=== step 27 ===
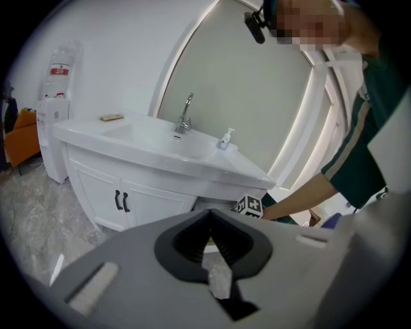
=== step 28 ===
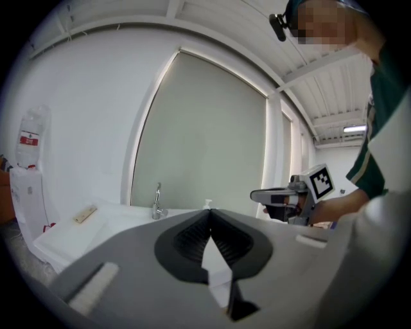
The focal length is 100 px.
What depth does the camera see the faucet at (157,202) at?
It's 54.2 centimetres away.
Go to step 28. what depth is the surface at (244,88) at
112.8 centimetres or so.
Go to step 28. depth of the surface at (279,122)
About 120.6 centimetres from the camera.
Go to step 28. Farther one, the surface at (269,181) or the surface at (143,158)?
I'd go with the surface at (269,181).
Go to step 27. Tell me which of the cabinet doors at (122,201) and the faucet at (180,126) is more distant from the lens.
The more distant is the faucet.
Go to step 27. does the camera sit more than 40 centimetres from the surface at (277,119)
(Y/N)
Y
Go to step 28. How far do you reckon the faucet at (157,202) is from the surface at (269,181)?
It comes to 131.3 centimetres.
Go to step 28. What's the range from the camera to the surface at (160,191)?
I'd say 73.8 centimetres.
